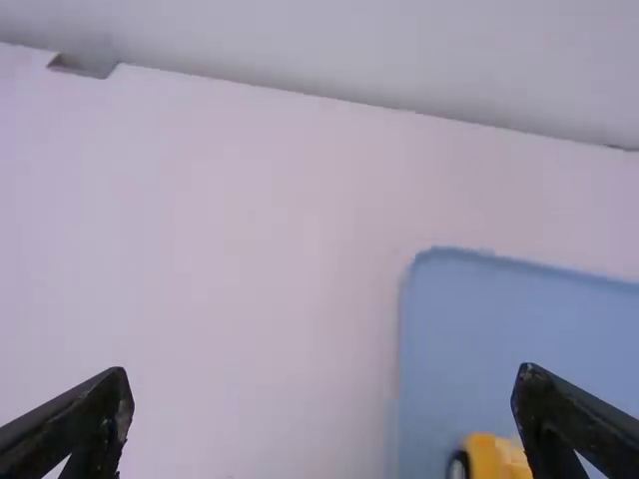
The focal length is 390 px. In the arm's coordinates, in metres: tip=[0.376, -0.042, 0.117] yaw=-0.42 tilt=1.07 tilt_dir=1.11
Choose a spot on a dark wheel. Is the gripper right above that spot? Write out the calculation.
Dark wheel: pixel (455, 464)
Spot straight below the gripper: (304, 462)
Offset right in the image ≈ 0.082 m
Offset up in the image ≈ -0.003 m
Image right, in the arm's axes = (cos(yaw), sin(yaw)) = (cos(-0.42), sin(-0.42)) = (0.913, -0.408)
Image up, in the arm's axes = (-sin(yaw), cos(yaw)) = (0.408, 0.913)
Move = offset right × image right + offset up × image up = 0.082 × (0.913, -0.408) + (-0.003) × (0.408, 0.913) = (0.074, -0.036) m
Goal = tip + move = (0.376, -0.042) + (0.074, -0.036) = (0.450, -0.078) m
Length of the move = √(0.074² + (-0.036)²) = 0.082 m
Lined up (within 0.02 m)? 0.082 ≥ 0.02, so no
